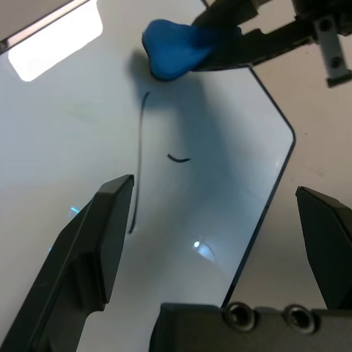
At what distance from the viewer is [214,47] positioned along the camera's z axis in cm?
20.6

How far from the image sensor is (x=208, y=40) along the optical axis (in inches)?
8.03

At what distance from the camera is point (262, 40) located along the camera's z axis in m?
0.181

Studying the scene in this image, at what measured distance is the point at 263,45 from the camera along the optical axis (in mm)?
182

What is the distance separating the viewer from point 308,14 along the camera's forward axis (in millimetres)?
162
